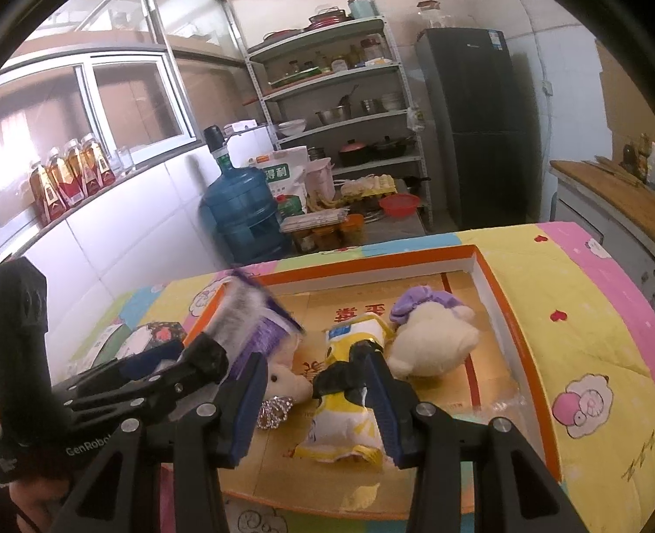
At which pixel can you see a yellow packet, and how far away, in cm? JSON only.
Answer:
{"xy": [343, 419], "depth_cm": 13.2}

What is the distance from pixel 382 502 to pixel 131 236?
82.8cm

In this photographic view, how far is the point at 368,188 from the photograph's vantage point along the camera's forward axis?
132.9 centimetres

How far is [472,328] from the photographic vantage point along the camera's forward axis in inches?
5.67

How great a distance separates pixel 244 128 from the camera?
4.568ft

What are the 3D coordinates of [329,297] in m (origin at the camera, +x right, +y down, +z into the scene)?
(0.002, 0.033, 0.284)

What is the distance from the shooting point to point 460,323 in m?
0.153

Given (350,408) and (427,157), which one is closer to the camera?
(350,408)

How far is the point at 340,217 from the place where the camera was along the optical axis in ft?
3.104

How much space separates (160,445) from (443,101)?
1.856 metres

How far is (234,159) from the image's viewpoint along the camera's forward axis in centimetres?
124.7

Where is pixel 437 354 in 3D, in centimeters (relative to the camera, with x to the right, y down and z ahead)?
(6.6, 5.1, 14.3)

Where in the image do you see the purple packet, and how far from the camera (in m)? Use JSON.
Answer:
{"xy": [256, 319], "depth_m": 0.161}

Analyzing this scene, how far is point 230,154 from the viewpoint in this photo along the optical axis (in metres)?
1.224

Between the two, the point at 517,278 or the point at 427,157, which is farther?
the point at 427,157

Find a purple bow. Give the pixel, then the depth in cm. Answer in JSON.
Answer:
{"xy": [413, 300], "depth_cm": 19.9}

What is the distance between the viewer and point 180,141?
982 millimetres

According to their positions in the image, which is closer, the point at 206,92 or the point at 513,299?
the point at 513,299

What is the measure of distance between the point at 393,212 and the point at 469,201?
89.9 centimetres

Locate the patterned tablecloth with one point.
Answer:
(582,332)

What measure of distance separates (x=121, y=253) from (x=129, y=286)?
94mm
